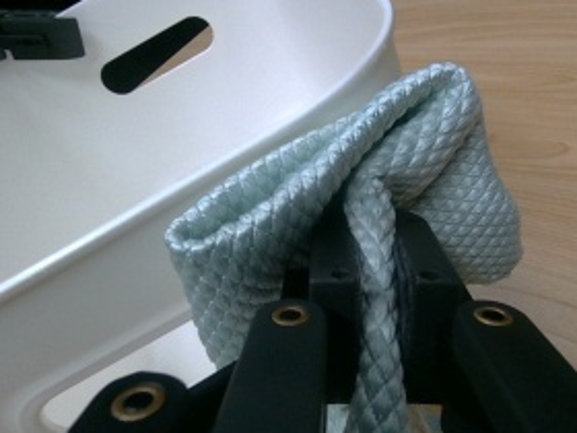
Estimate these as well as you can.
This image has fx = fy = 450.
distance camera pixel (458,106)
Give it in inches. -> Around 3.7 in.
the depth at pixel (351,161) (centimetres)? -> About 9.5 cm from the camera.
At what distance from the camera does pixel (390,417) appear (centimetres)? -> Around 7.3 cm.
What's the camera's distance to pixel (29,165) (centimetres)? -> Around 29.8 cm.
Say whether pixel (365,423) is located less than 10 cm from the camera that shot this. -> Yes
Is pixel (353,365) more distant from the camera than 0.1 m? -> No
